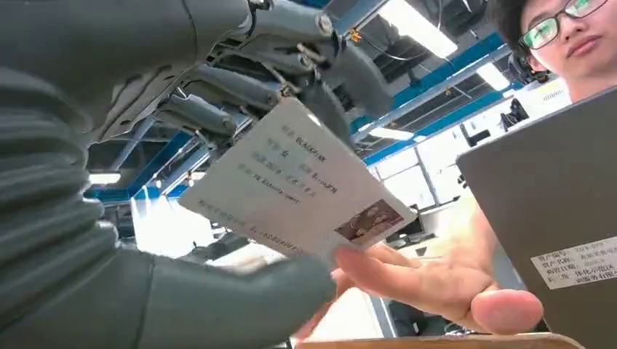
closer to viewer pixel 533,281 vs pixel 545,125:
Pixel 545,125
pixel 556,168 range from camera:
20 cm
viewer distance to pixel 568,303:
22 cm
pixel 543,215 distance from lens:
21 cm
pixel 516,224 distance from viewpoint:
22 cm
